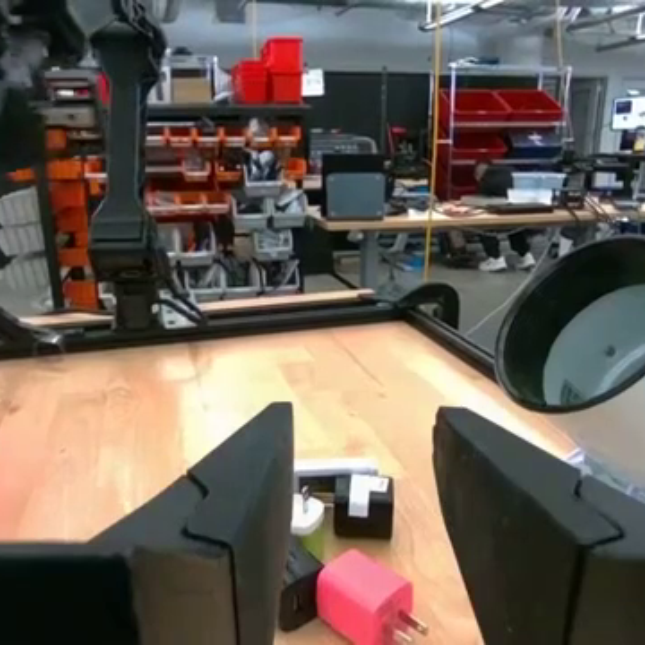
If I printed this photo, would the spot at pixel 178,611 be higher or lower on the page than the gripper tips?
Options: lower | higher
lower
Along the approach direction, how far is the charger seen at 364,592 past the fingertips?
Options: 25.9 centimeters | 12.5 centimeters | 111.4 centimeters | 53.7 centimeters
12.5 centimeters
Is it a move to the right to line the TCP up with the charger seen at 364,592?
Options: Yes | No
Yes
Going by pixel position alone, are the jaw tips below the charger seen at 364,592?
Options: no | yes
no
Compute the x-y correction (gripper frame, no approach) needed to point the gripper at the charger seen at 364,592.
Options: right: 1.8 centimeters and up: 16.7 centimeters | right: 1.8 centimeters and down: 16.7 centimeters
right: 1.8 centimeters and down: 16.7 centimeters
